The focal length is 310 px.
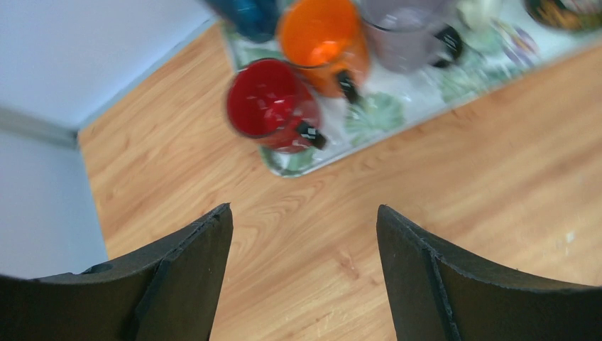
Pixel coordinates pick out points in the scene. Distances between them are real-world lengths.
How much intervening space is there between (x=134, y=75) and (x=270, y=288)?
1.407ft

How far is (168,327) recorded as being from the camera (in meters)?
0.079

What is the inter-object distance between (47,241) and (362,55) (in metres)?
0.503

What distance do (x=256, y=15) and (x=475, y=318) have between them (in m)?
0.358

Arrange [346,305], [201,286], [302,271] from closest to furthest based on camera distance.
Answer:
[201,286] < [346,305] < [302,271]

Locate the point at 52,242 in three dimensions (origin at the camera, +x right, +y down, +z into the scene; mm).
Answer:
(-374, 102, 448)

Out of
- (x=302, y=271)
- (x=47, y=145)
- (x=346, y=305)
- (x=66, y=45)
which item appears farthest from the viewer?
(x=47, y=145)

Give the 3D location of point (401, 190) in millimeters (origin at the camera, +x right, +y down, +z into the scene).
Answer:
(105, 18, 338)

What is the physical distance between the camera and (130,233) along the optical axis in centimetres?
45.6

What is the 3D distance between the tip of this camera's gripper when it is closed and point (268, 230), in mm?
243

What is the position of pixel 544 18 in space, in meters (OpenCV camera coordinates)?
(0.243, -0.158, 0.311)

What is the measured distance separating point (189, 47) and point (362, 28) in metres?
0.313

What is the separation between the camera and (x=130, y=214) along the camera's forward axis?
0.464 meters

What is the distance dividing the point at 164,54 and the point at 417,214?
1.563ft

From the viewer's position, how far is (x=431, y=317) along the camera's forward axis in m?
0.084

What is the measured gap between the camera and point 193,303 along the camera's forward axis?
0.096 meters

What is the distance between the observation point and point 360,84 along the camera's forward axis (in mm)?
363

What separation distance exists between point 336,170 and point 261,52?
207mm

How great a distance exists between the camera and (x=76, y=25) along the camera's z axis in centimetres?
42.4

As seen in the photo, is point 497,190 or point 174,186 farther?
point 174,186

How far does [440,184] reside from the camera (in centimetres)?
32.5

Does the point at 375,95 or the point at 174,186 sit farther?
the point at 174,186

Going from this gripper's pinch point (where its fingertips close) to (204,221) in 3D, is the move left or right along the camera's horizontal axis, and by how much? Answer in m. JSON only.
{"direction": "left", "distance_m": 0.036}

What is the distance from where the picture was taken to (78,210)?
50.8 centimetres

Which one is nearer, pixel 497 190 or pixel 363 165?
pixel 497 190

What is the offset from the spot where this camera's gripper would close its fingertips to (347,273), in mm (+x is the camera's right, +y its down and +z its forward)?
(47, 94, 190)

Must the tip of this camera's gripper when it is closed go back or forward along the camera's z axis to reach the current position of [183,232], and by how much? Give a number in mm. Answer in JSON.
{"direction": "back", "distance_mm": 47}
